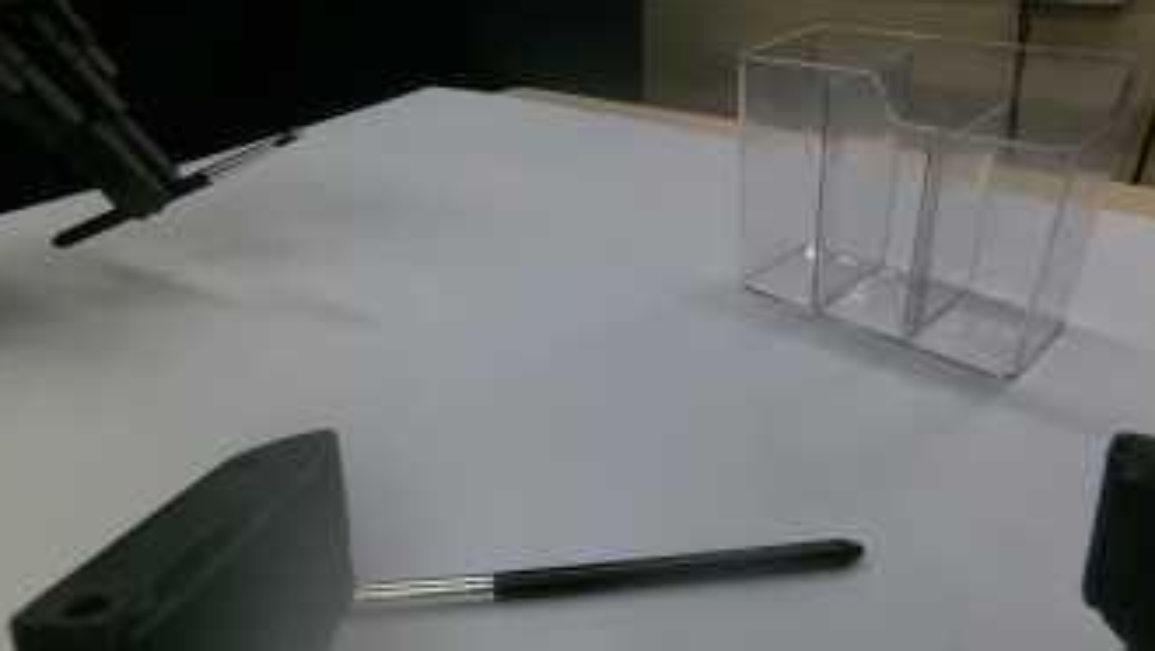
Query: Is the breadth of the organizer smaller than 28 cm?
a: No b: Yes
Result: b
